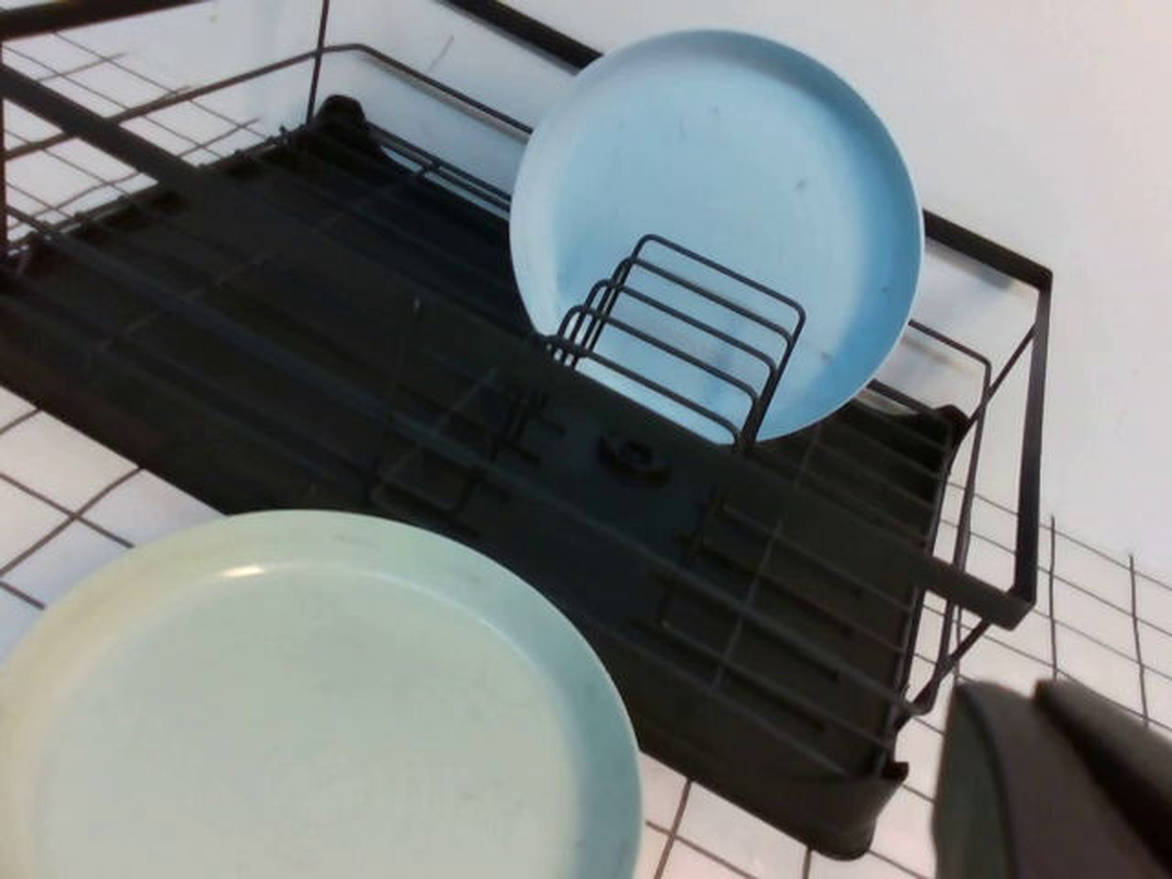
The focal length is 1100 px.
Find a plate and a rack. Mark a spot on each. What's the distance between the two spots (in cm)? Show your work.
Plate: pixel (718, 141), depth ≈ 50.4 cm
Rack: pixel (282, 321), depth ≈ 50.1 cm
Difference in the image plane ≈ 21.4 cm
Depth difference = 50.4 - 50.1 = 0.3 cm
Straight-line distance = sqrt(difference in the image plane^2 + depth difference^2) = sqrt(21.4^2 + 0.3^2) = 21.4 cm
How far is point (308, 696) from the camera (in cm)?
34.4
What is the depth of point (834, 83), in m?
0.475
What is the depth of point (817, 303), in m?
0.514
